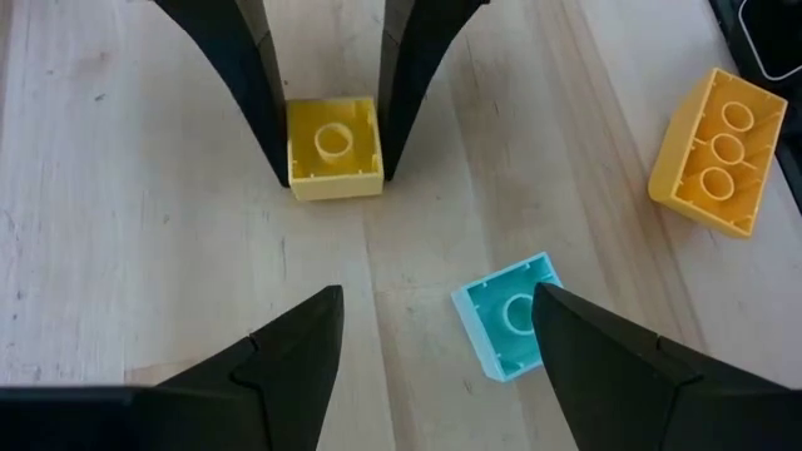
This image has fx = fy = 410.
the orange block at 716,153 left-right offset from the jaws: right: 11 cm
remaining fingertip advance to the orange block at 716,153: 6 cm
Image up/down needed from the gripper axis for the orange block at 716,153: up
the light teal block at 509,317 distance from fingertips: 3 cm
